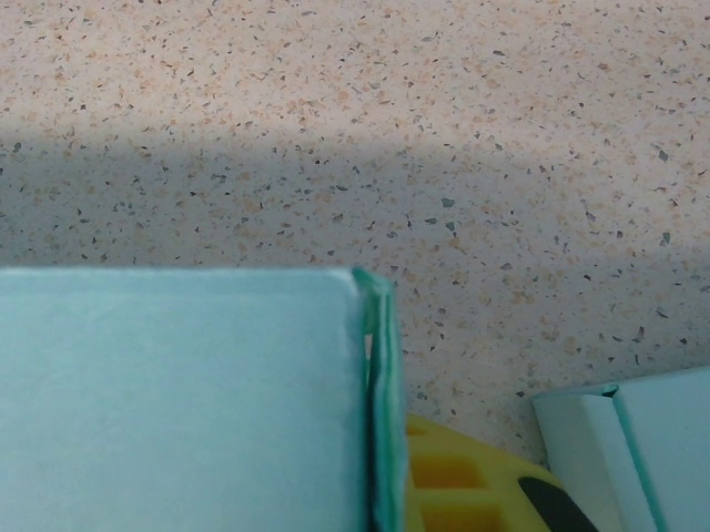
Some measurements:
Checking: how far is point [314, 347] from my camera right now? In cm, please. 6.0 centimetres
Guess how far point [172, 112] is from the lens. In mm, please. 172 millimetres
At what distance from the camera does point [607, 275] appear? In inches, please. 5.5 inches
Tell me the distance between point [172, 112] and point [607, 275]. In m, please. 0.170 metres
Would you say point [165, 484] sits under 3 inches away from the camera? yes
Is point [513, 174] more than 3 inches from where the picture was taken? yes
